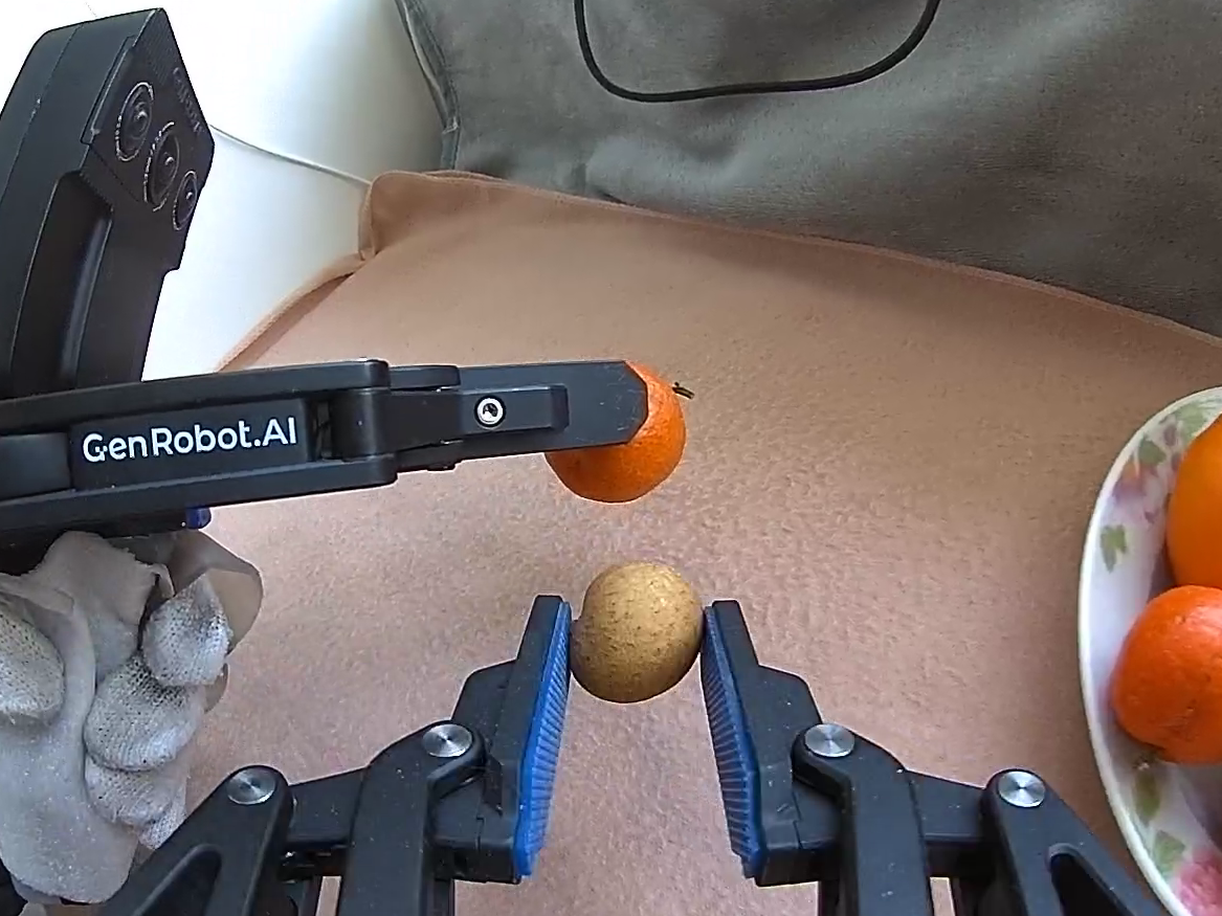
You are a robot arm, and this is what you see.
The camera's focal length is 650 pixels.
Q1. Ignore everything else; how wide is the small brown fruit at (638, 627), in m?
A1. 0.023 metres

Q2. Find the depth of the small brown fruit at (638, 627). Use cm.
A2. 10.9 centimetres

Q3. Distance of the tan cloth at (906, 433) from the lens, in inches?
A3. 7.9 inches

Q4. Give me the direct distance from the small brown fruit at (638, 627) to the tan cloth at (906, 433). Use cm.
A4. 13.4 centimetres

